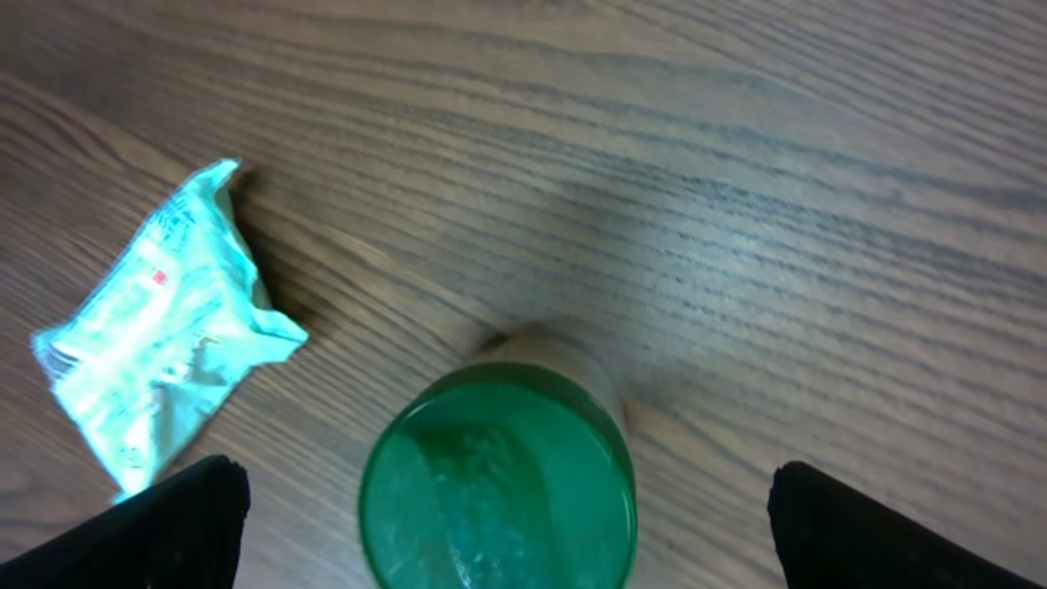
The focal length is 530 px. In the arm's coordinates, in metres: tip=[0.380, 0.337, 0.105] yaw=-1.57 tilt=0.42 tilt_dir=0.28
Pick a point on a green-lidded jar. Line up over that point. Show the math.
Green-lidded jar: at (499, 488)
Going straight down, the gripper lands at: (529, 452)
Offset right in the picture ~ -0.006 m
Offset up in the picture ~ -0.008 m
Picture right, in the arm's axes = (cos(yaw), sin(yaw)) = (cos(-1.57), sin(-1.57)) = (0.001, -1.000)
Picture up, in the arm's axes = (-sin(yaw), cos(yaw)) = (1.000, 0.001)
Move = offset right * picture right + offset up * picture up = -0.006 * (0.001, -1.000) + (-0.008) * (1.000, 0.001) = (-0.008, 0.006) m
New position = tip + move = (0.380, 0.337) + (-0.008, 0.006) = (0.372, 0.343) m
Length of the move = sqrt((-0.008)**2 + 0.006**2) = 0.010 m
Lined up before moving (within 0.02 m)? 0.010 < 0.02, so yes
